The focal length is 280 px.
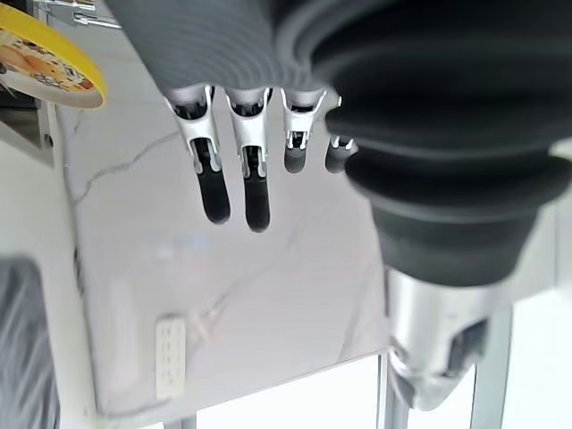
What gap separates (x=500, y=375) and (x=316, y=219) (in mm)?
1171

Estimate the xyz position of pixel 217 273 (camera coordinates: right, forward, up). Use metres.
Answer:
(-0.207, 0.783, -0.120)

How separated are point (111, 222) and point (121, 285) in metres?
0.156

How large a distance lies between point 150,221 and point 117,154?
168 mm

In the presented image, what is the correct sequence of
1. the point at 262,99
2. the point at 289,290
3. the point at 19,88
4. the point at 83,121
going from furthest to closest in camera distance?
the point at 289,290
the point at 83,121
the point at 19,88
the point at 262,99

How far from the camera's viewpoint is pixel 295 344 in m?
0.931

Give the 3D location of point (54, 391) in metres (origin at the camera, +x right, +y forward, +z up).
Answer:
(-0.323, 0.380, -0.220)

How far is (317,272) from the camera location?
92.7 cm

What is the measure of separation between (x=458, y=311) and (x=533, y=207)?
35mm

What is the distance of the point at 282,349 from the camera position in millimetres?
913

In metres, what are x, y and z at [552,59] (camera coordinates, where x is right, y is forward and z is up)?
(0.039, 0.041, 0.025)

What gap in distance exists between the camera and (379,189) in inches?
2.57

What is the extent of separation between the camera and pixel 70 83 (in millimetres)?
410

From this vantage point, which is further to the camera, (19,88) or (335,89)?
(19,88)

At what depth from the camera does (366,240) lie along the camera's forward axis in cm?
98.9

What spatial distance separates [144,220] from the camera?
26.99 inches

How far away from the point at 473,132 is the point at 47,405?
1.702 feet

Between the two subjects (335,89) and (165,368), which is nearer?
(335,89)

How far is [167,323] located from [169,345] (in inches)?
2.38

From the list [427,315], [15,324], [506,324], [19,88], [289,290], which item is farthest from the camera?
[506,324]

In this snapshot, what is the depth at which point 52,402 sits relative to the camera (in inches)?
14.54

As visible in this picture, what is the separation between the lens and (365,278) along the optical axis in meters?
1.010
